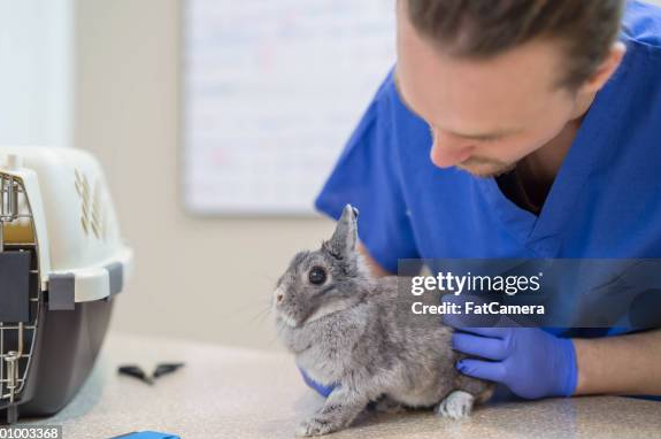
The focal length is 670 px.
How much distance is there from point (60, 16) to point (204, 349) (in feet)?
5.34

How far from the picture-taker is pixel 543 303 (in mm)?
1023

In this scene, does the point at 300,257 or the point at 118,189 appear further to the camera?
the point at 118,189

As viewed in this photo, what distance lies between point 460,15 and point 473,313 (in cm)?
44

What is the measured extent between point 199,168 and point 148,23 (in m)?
0.57

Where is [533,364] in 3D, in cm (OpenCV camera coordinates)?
(29, 21, 96)

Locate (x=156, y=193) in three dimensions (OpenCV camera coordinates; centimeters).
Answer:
(-63, -9, 241)

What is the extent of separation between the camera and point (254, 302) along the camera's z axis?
2.28 meters

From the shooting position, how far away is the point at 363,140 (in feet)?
4.09

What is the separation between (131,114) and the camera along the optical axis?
2.44 m

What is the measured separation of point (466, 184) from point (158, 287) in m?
1.61

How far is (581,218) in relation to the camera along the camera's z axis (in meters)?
1.01

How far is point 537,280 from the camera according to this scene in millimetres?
1027

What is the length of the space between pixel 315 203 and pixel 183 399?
440 millimetres

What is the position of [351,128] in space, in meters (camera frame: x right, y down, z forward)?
(0.07, -0.30, 2.19)

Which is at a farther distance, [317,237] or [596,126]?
[317,237]

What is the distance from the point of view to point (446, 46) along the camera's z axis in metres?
0.71

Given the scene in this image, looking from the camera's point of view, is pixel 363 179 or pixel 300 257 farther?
pixel 363 179

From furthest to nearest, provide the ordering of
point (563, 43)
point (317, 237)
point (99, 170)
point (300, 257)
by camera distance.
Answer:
point (317, 237), point (99, 170), point (300, 257), point (563, 43)

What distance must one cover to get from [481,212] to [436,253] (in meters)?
0.13

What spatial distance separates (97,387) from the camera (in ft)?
3.72

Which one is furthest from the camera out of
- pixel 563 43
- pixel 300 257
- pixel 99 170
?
pixel 99 170

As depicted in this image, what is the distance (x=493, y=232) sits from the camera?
106cm
